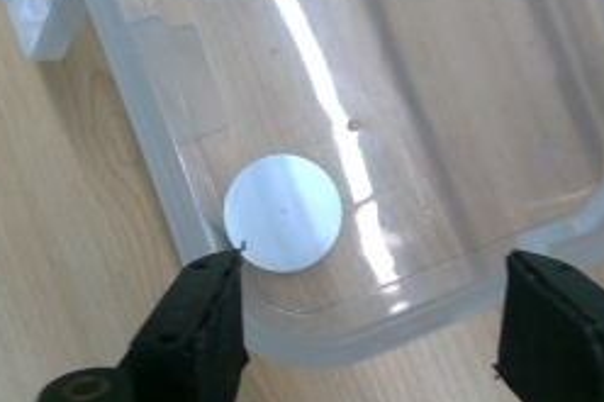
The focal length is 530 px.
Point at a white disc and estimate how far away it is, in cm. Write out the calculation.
Location: (283, 210)
Edges: (241, 170), (325, 254)
Size in pixels = √((325 − 241)² + (254 − 170)²) = 119 px
Real size ≈ 4.0 cm
Depth = focal length × real size ÷ size in pixels = 530 × 4.0 ÷ 119 = 17.8 cm
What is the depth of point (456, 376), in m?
0.234
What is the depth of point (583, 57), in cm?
24.7
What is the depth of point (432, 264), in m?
0.236
